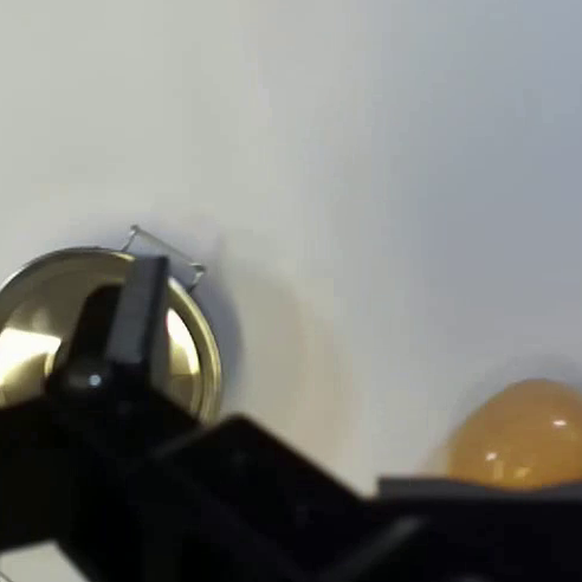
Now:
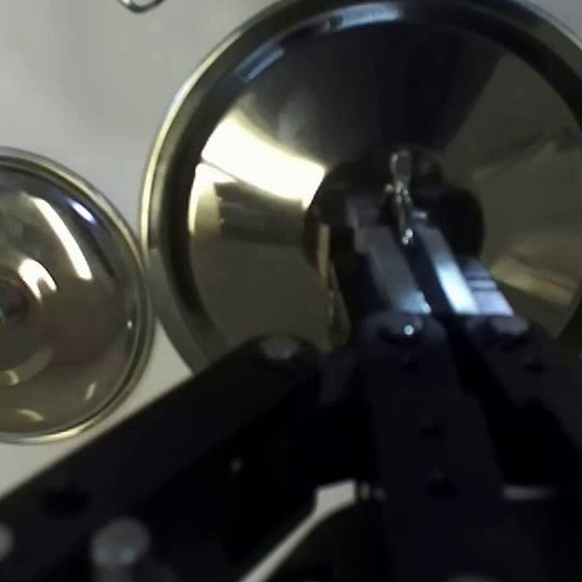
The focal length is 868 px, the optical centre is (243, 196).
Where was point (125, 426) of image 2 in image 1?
on the gripper
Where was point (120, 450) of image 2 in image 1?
on the gripper
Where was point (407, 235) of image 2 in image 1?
moved
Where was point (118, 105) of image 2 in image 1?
hidden
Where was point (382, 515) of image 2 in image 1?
on the gripper
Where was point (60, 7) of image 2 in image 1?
out of view
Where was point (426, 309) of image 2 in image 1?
on the gripper
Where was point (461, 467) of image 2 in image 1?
on the gripper
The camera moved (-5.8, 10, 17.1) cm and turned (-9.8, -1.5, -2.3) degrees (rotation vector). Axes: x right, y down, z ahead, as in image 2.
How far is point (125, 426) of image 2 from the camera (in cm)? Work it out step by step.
In image 1: it moves with the camera, so can't triangulate
Depth by eye ≈ 10.6 cm
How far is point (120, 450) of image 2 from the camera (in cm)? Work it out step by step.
In image 1: it moves with the camera, so can't triangulate
Depth by eye ≈ 10.0 cm
